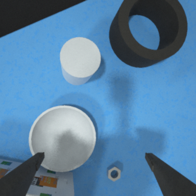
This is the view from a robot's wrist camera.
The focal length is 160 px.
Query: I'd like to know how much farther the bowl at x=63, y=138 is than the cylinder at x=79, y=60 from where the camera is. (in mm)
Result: 61 millimeters.
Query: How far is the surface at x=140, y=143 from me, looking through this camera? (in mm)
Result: 262 millimeters.
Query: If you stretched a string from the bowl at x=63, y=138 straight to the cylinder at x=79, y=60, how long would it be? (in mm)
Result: 122 millimeters.
